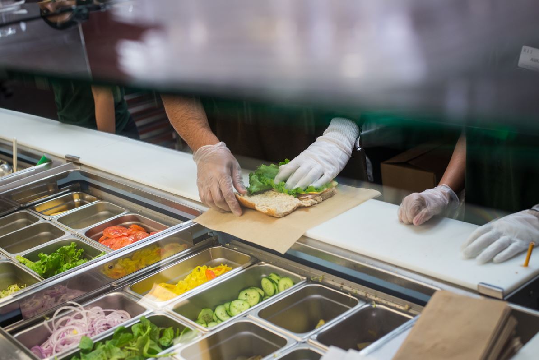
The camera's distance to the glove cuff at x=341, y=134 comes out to 1.73 m.
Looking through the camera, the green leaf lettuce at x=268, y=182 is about 1.64 m away.
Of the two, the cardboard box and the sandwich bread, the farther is the cardboard box.
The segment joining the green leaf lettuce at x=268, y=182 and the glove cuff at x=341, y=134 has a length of 0.21 m.
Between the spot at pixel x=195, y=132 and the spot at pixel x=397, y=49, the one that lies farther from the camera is the spot at pixel x=195, y=132.
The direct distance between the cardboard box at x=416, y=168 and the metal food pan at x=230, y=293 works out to 0.83 m.
